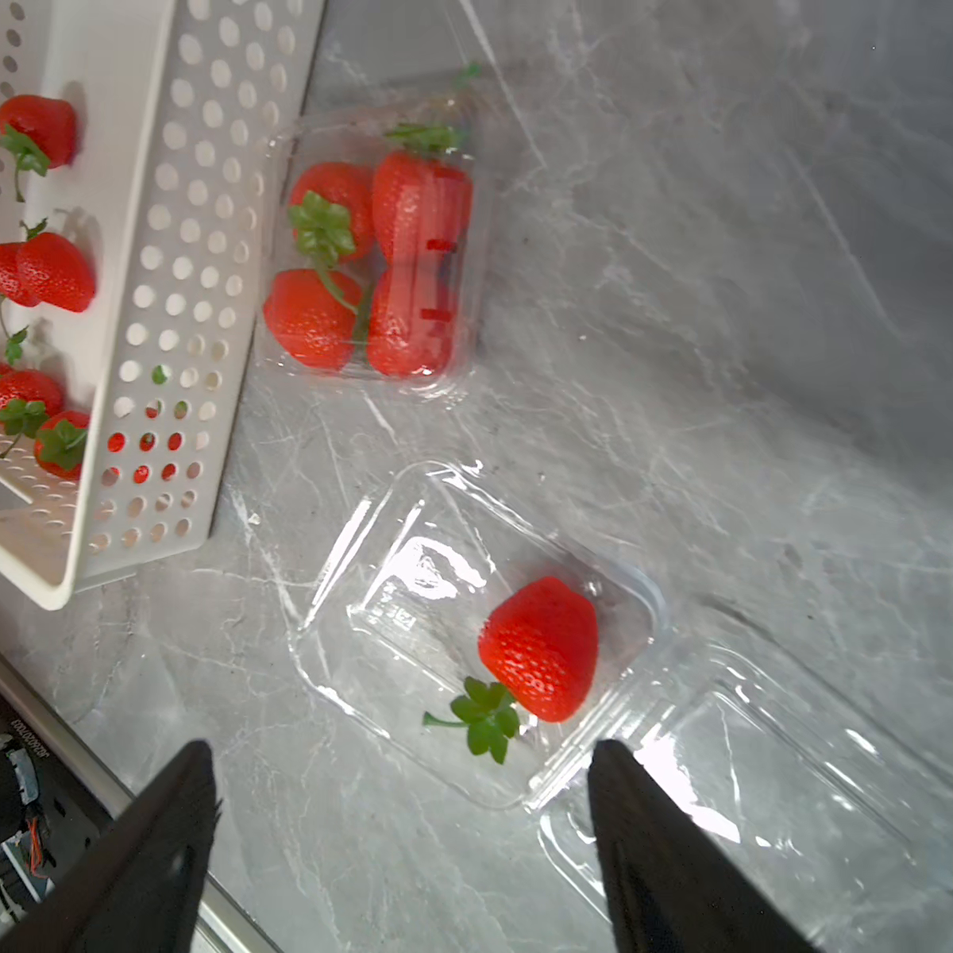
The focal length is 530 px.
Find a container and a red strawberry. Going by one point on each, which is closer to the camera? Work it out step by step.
Container: pixel (437, 550), depth ≈ 23.4 cm
Red strawberry: pixel (538, 646), depth ≈ 17.7 cm
Depths: 17.7 < 23.4
Closer: red strawberry
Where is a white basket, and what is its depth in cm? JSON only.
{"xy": [183, 81], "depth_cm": 20.5}
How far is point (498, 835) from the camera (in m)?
0.22
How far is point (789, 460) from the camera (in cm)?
17.3
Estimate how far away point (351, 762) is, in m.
0.26
